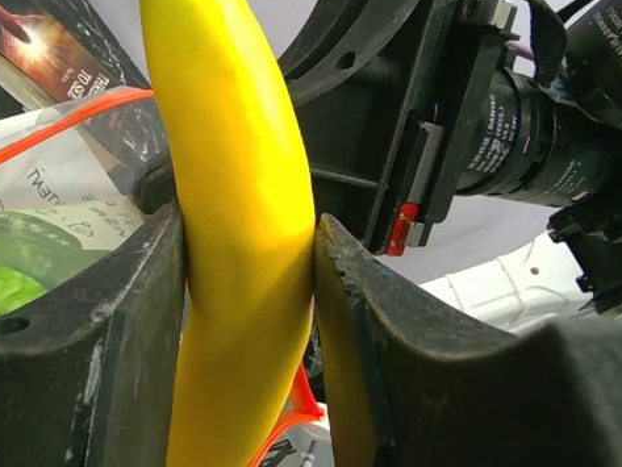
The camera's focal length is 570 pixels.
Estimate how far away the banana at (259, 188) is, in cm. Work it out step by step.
Actual size ~ 3.0 cm
Edges: (178, 193), (311, 185)
Size in pixels = sqrt((311 - 178)**2 + (193 - 185)**2) = 133 px
Distance = focal length * actual size / size in pixels = 570 * 3.0 / 133 = 12.9 cm
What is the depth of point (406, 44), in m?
0.19
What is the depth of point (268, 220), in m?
0.12
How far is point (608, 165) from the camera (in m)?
0.26
